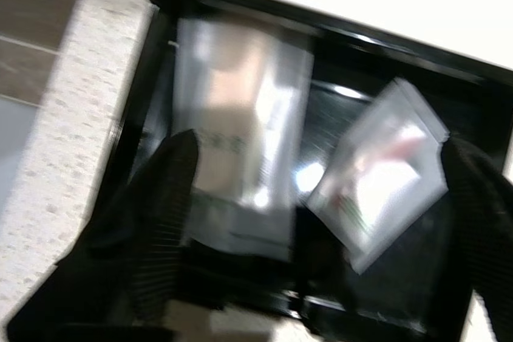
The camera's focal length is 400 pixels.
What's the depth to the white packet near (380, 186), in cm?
approximately 22.0 cm

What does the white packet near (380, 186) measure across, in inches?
approximately 3.6 in

